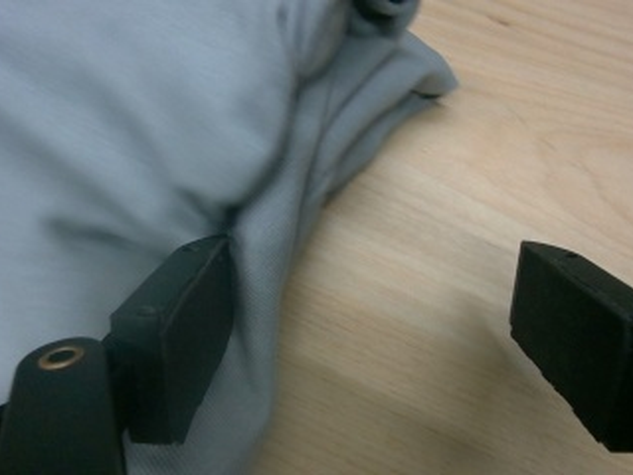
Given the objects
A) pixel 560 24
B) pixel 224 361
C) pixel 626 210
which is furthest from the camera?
pixel 560 24

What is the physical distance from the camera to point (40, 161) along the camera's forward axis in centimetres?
9.8

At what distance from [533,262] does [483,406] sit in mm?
42

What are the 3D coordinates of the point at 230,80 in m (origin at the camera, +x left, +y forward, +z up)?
(0.018, 0.091, 0.033)

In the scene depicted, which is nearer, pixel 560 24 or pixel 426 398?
pixel 426 398

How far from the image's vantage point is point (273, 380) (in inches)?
3.85

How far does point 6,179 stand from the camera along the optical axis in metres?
0.099

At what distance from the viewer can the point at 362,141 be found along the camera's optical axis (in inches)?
4.55

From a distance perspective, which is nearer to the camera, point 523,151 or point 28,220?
point 28,220

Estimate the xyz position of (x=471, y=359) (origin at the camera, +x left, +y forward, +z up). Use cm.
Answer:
(-3.9, 10.7, -3.1)

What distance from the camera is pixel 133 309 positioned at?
6.6 cm

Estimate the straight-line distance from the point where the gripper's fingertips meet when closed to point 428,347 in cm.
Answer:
2.6

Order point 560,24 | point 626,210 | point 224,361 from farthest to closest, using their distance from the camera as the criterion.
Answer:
point 560,24 → point 626,210 → point 224,361

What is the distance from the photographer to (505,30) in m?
0.144

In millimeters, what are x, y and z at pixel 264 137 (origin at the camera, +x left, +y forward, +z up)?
(11, 91, 21)

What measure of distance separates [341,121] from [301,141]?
0.043ft

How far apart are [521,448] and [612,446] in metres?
0.039

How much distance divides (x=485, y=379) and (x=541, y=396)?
0.014 metres

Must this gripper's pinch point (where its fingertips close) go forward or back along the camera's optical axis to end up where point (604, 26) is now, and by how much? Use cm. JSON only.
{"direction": "forward", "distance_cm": 3.2}

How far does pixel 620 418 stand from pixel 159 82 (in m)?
0.105

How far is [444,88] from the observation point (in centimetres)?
13.2

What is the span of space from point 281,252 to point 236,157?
0.022 metres

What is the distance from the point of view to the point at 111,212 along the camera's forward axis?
9.8cm

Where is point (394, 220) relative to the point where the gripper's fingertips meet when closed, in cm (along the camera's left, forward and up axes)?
(-0.9, 0.9, 1.1)

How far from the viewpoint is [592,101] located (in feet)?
0.437

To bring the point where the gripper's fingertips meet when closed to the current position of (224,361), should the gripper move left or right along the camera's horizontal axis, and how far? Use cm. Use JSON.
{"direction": "left", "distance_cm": 3.2}

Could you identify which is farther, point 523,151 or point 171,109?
point 523,151
